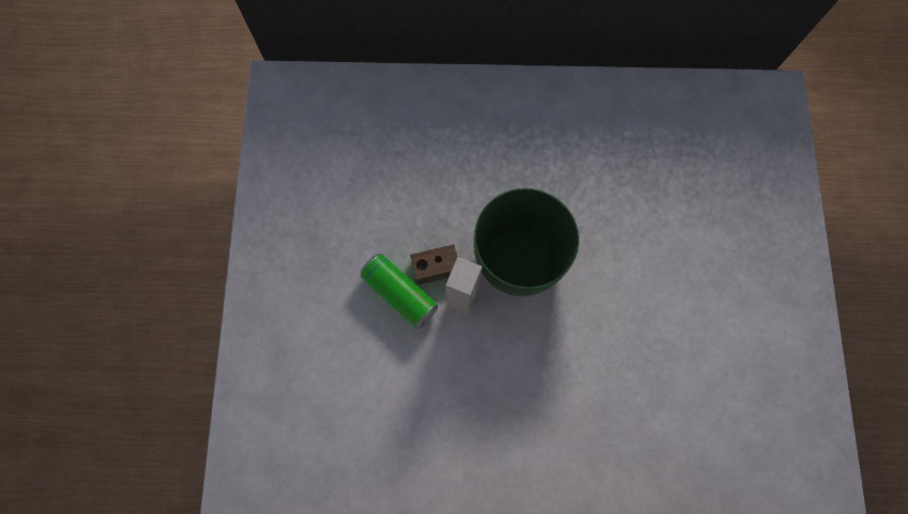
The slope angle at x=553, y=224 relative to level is 80 degrees.
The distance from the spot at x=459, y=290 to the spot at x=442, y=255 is 14.1 cm.
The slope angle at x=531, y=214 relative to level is 78 degrees.
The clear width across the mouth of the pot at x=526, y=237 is 15.4 cm.
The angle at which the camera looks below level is 75 degrees.
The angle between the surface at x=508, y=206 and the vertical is 6 degrees.
